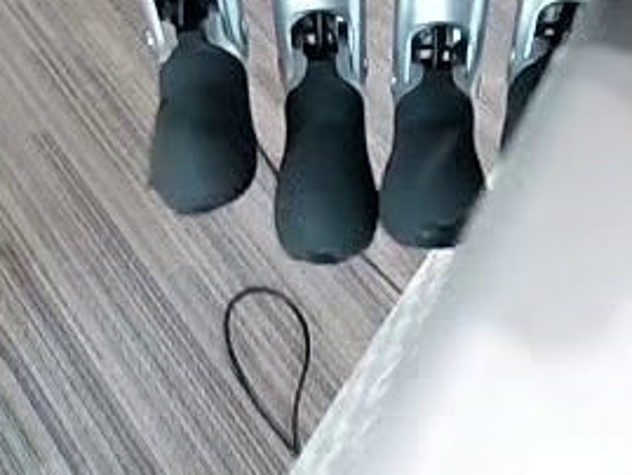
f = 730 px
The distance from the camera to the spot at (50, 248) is 771 millimeters.
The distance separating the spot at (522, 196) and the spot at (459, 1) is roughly 69 millimeters.
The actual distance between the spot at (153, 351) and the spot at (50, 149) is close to 256 millimeters.
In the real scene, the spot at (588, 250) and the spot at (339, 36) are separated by 84 millimeters, point to point.
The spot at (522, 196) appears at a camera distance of 65 millimeters.
